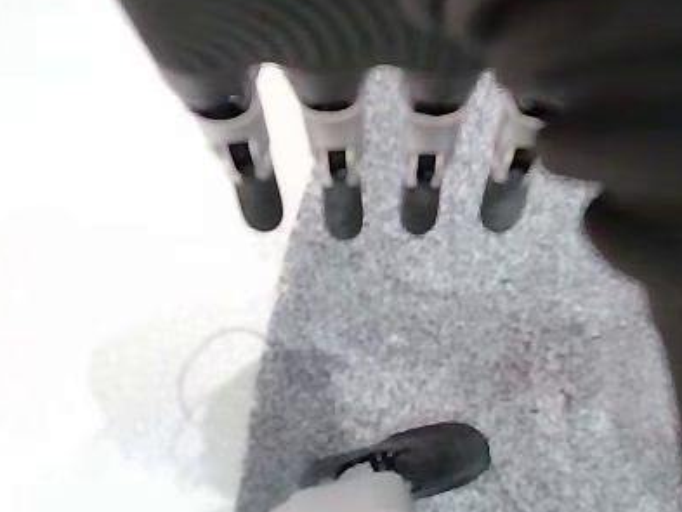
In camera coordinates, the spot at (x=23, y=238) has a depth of 64.8 centimeters.
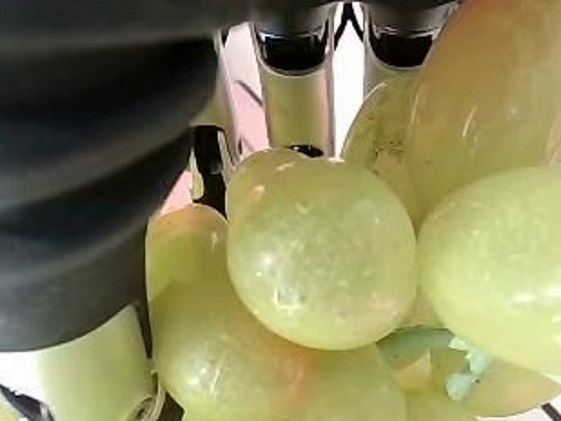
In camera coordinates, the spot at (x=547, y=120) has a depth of 7.3 centimeters.
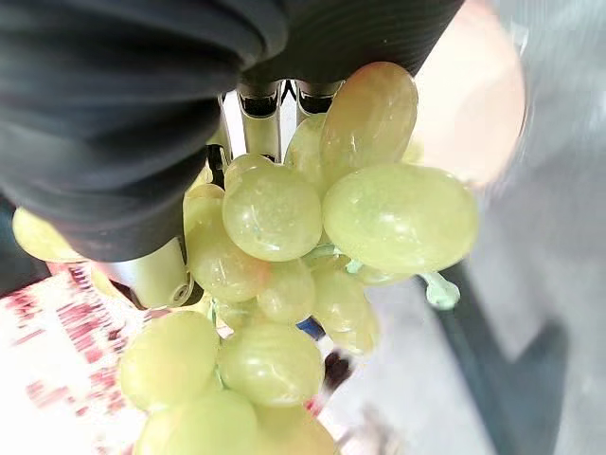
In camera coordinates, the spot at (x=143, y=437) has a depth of 7.5 centimeters.
